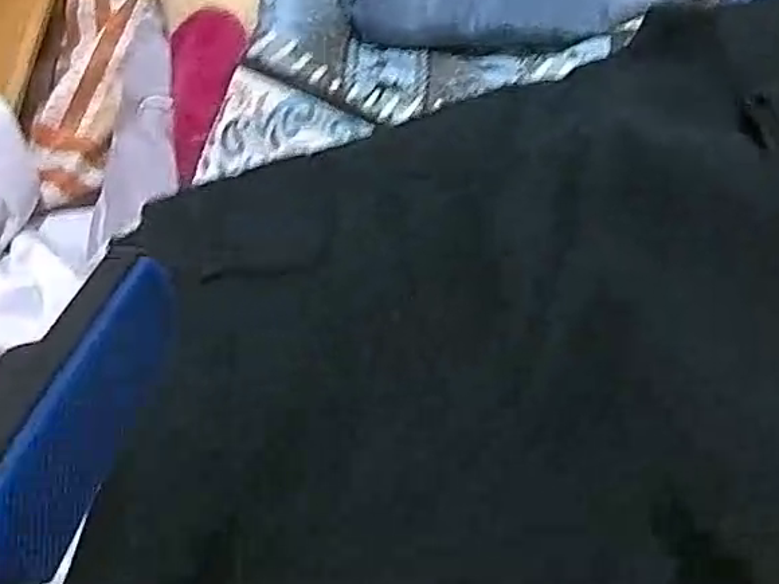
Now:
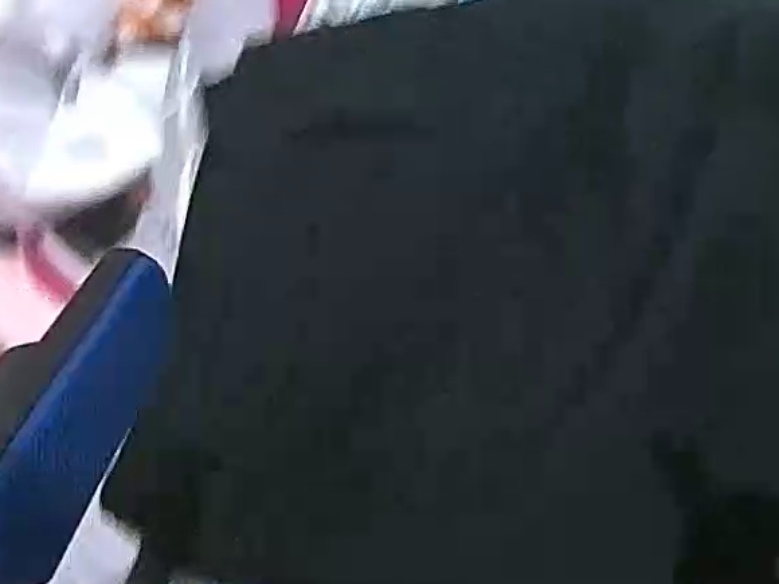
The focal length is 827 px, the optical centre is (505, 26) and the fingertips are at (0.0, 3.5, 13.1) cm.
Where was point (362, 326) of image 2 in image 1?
[266, 448]
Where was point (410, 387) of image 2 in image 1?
[310, 498]
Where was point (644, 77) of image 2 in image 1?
[498, 202]
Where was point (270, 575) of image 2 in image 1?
out of view
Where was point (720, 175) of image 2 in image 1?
[572, 285]
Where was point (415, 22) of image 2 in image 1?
[300, 165]
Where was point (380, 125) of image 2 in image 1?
[266, 269]
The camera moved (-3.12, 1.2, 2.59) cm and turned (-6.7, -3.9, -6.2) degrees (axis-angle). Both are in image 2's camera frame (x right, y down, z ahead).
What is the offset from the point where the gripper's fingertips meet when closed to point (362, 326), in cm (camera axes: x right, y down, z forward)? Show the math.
Match in image 1: (266, 448)
Lens distortion: too large to triangulate
Estimated depth: about 20.6 cm
Right of the camera: about -3.8 cm
Down from the camera: about 7.9 cm
Offset = (right, down, depth) - fingertips = (-3.8, 7.9, 20.6) - (0.0, 3.5, 13.1) = (-3.8, 4.4, 7.5) cm
If I closed now, would that point be between the fingertips? no
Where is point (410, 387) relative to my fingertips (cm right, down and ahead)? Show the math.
Match in image 1: (310, 498)
Lens distortion: too large to triangulate
Estimated depth: about 19.2 cm
Right of the camera: about -2.4 cm
Down from the camera: about 9.1 cm
Offset = (right, down, depth) - fingertips = (-2.4, 9.1, 19.2) - (0.0, 3.5, 13.1) = (-2.4, 5.6, 6.1) cm
If I closed now, would that point be between the fingertips? no
